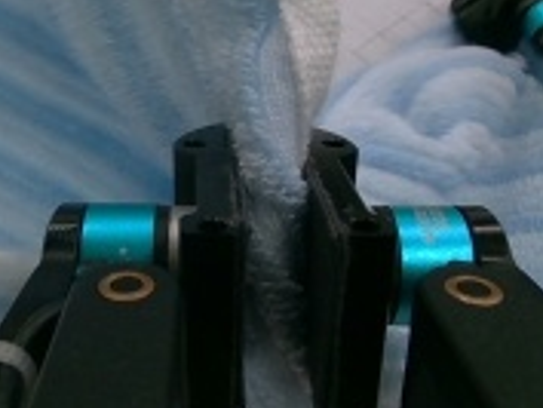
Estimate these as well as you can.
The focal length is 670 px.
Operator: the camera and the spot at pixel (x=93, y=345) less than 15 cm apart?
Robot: yes
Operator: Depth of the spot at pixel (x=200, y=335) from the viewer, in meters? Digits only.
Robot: 0.083
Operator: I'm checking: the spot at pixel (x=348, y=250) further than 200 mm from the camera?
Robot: no
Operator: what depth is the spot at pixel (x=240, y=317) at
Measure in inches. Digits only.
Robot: 3.3
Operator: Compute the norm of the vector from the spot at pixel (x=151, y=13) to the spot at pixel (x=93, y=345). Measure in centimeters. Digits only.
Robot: 8.9
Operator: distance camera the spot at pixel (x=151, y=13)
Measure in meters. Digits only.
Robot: 0.132
